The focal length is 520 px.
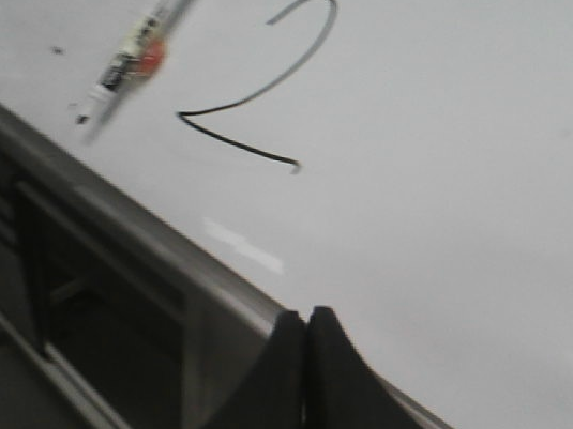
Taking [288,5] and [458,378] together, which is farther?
[288,5]

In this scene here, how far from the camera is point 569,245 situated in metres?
0.238

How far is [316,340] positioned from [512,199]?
19.1 cm

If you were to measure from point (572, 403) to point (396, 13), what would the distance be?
0.223m

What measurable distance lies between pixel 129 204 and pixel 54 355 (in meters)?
0.500

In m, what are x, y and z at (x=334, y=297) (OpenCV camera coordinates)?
(0.026, 0.044, 0.277)

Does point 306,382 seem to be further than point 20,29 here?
No

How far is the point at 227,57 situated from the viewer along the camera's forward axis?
1.166 feet

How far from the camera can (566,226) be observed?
240 mm

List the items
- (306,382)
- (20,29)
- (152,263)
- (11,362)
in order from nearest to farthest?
1. (306,382)
2. (152,263)
3. (20,29)
4. (11,362)

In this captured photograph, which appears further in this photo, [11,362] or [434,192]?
[11,362]

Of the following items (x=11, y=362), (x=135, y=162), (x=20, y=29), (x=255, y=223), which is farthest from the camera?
(x=11, y=362)

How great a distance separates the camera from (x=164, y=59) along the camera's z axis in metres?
0.382

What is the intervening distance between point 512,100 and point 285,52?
0.143 m

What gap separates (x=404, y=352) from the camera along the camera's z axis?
0.255 meters

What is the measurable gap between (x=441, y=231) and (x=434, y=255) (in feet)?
0.041

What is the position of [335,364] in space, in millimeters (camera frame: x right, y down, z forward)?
(8, 24, 85)

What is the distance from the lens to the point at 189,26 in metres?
0.380

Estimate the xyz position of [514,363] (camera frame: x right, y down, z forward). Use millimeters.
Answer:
(103, 67, 235)

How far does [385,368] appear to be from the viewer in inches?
10.09

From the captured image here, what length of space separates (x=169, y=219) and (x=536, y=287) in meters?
0.215

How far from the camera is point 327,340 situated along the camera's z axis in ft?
0.305

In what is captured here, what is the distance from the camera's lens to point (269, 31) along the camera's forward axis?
0.344m
